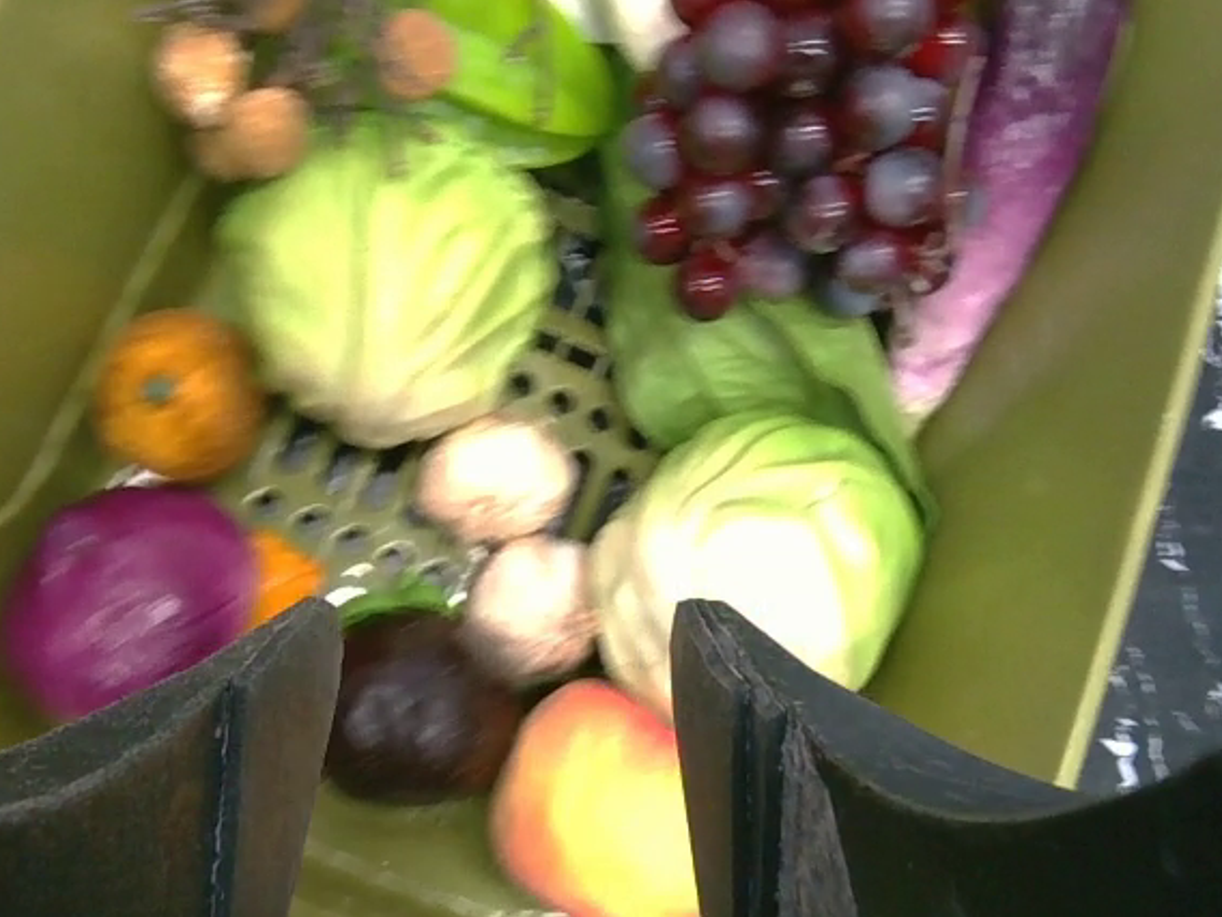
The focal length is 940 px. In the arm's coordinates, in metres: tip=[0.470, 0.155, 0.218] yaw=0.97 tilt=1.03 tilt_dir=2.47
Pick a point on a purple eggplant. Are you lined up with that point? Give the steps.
Purple eggplant: at (1031, 128)
Going straight down, the gripper lands at: (459, 633)
Error right in the picture ≈ 0.160 m
Error up in the picture ≈ 0.142 m
Picture right, in the arm's axes = (cos(yaw), sin(yaw)) = (cos(0.97), sin(0.97)) = (0.565, 0.825)
Picture up, in the arm's axes = (-sin(yaw), cos(yaw)) = (-0.825, 0.565)
Move = error right × picture right + error up × picture up = 0.160 × (0.565, 0.825) + 0.142 × (-0.825, 0.565) = (-0.027, 0.212) m
Goal = tip + move = (0.470, 0.155) + (-0.027, 0.212) = (0.443, 0.367) m
Length of the move = √((-0.027)² + 0.212²) = 0.214 m
Lined up (within 0.02 m)? 0.214 ≥ 0.02, so no
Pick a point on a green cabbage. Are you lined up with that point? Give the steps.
Green cabbage: at (384, 250)
Going straight down, the gripper lands at: (459, 633)
Error right in the picture ≈ -0.024 m
Error up in the picture ≈ 0.100 m
Picture right, in the arm's axes = (cos(yaw), sin(yaw)) = (cos(0.97), sin(0.97)) = (0.565, 0.825)
Picture up, in the arm's axes = (-sin(yaw), cos(yaw)) = (-0.825, 0.565)
Move = error right × picture right + error up × picture up = -0.024 × (0.565, 0.825) + 0.100 × (-0.825, 0.565) = (-0.096, 0.037) m
Goal = tip + move = (0.470, 0.155) + (-0.096, 0.037) = (0.374, 0.192) m
Length of the move = √((-0.096)² + 0.037²) = 0.103 m
Lined up (within 0.02 m)? 0.103 ≥ 0.02, so no
